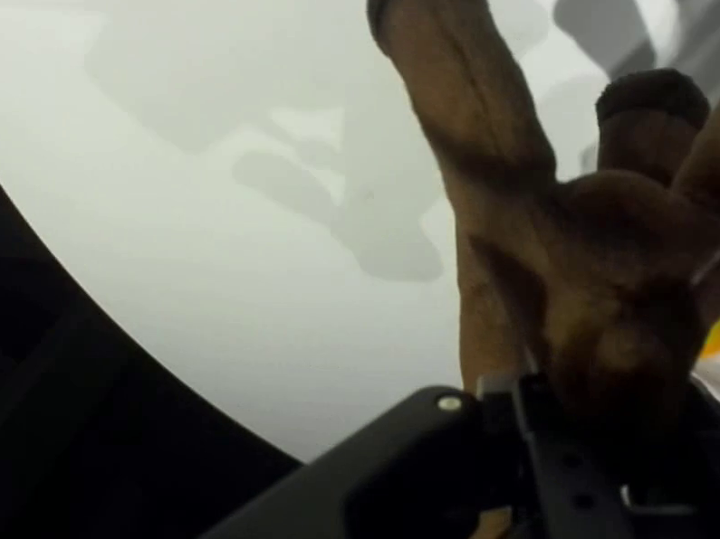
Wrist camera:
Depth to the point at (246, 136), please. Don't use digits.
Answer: four hundred thirty-nine millimetres
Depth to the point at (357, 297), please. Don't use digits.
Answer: five hundred thirteen millimetres
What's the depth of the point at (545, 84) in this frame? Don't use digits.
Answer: three hundred forty millimetres
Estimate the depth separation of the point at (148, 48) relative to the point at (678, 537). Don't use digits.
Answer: three hundred thirty-one millimetres
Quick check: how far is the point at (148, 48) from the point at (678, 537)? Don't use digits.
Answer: four hundred seven millimetres
